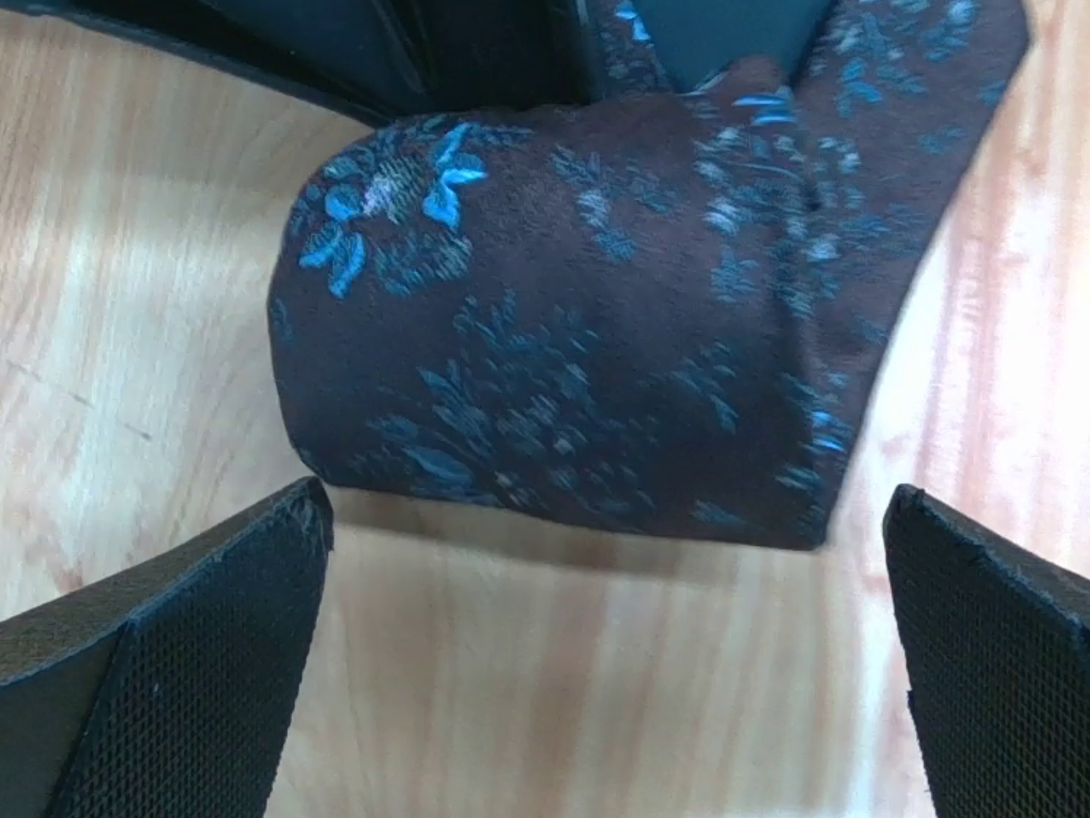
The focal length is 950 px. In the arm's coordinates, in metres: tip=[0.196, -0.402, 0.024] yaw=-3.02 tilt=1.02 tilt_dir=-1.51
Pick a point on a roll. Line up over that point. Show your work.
Roll: pixel (607, 317)
Spot straight below the gripper: (605, 512)
Offset right in the image ≈ -0.004 m
Offset up in the image ≈ 0.021 m
Image right, in the arm's axes = (cos(yaw), sin(yaw)) = (cos(-3.02), sin(-3.02)) = (-0.993, -0.121)
Image up, in the arm's axes = (-sin(yaw), cos(yaw)) = (0.121, -0.993)
Move = offset right × image right + offset up × image up = -0.004 × (-0.993, -0.121) + 0.021 × (0.121, -0.993) = (0.007, -0.020) m
Goal = tip + move = (0.196, -0.402) + (0.007, -0.020) = (0.203, -0.422) m
Distance to move = √(0.007² + (-0.020)²) = 0.021 m
Lined up to begin with (within 0.02 m)? 0.021 ≥ 0.02, so no
